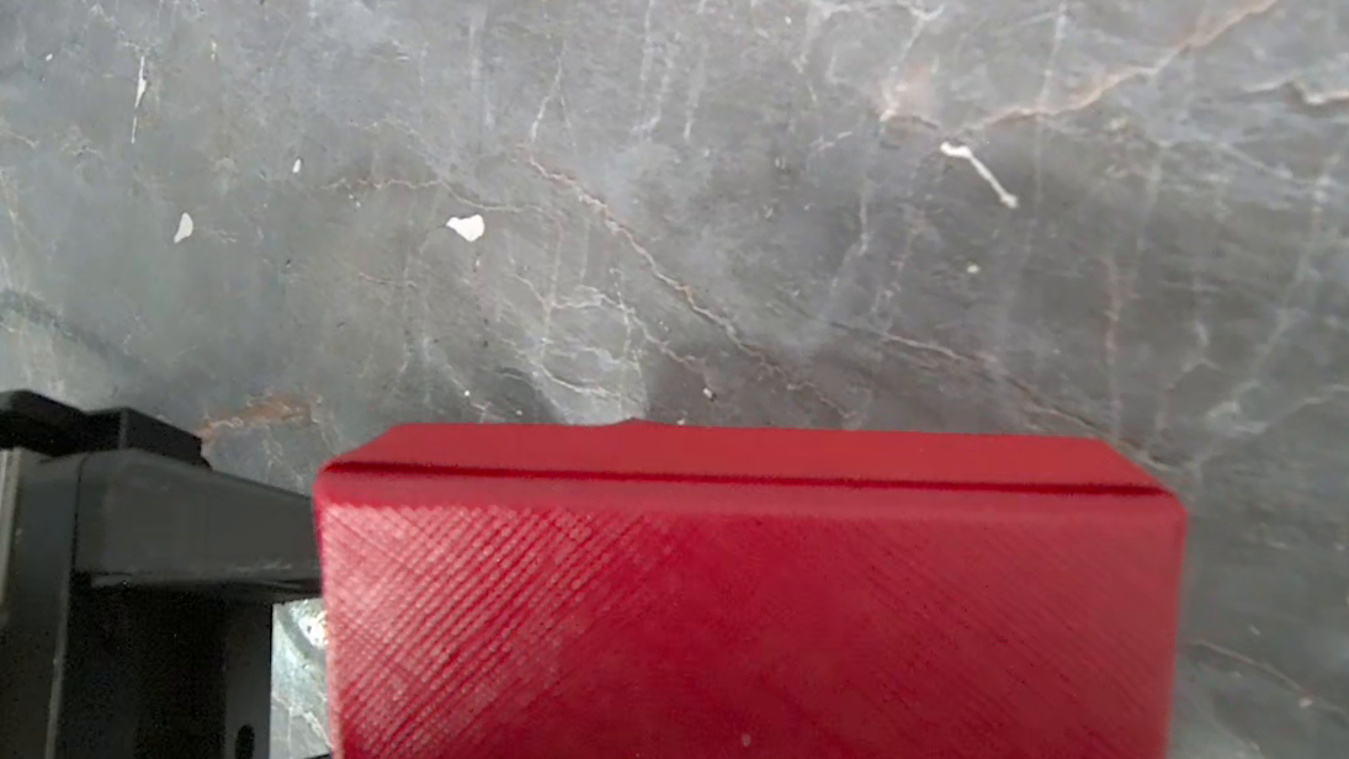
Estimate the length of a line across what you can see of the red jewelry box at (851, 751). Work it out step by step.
True size ≈ 7.4 cm
Endpoints: (337, 749), (1162, 753)
Size in the image = sqrt((1162 - 337)^2 + (753 - 749)^2) = 825 px
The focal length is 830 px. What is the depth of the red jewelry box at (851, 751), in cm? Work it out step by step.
Depth = focal length * true size / size in the image = 830 * 7.4 / 825 = 7.4 cm
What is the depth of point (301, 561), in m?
0.15
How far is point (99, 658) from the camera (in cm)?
13.8
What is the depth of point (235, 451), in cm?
23.9
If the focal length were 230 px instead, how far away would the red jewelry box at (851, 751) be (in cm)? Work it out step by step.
Depth = focal length * true size / size in the image = 230 * 7.4 / 825 = 2.1 cm
